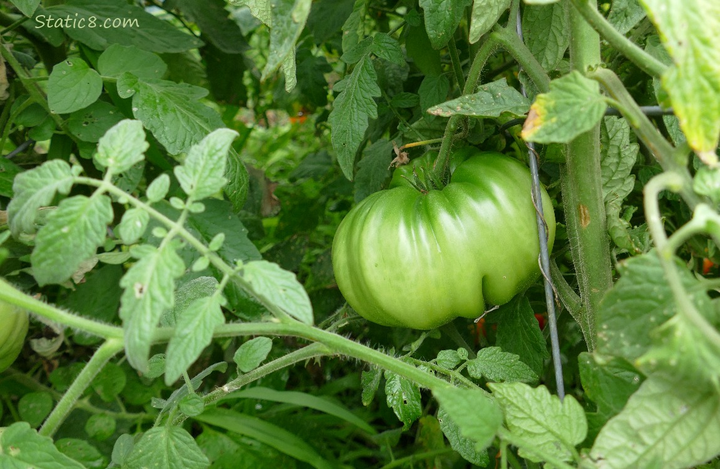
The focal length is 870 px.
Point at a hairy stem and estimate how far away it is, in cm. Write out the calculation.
Position in the image: (81, 386)
Opposite edges: (42, 435), (116, 339)
Span in pixels = sqrt((116 - 42)^2 + (435 - 339)^2) = 121 px
Real span: about 4.6 cm
Distance from the camera = focal length * real span / span in pixels = 870 * 4.6 / 121 = 33.1 cm
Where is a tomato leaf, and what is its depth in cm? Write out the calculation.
Position in the image: (147, 297)
Opposite edges: (131, 364), (161, 245)
Span in pixels = sqrt((161 - 131)^2 + (364 - 245)^2) = 123 px
Real span: about 4.1 cm
Distance from the camera = focal length * real span / span in pixels = 870 * 4.1 / 123 = 29.0 cm
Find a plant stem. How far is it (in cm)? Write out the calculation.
Position in the image: (586, 194)
Opposite edges: (575, 10), (593, 349)
Span in pixels = sqrt((593 - 575)^2 + (349 - 10)^2) = 339 px
Real span: about 14.6 cm
Distance from the camera = focal length * real span / span in pixels = 870 * 14.6 / 339 = 37.5 cm
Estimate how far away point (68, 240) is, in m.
0.297
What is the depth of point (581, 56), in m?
0.351
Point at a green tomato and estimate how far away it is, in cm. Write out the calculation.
Position in the image: (441, 246)
Opposite edges: (339, 287), (548, 201)
Span in pixels = sqrt((548 - 339)^2 + (287 - 201)^2) = 226 px
Real span: about 10.6 cm
Distance from the camera = focal length * real span / span in pixels = 870 * 10.6 / 226 = 40.8 cm
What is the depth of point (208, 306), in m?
0.302
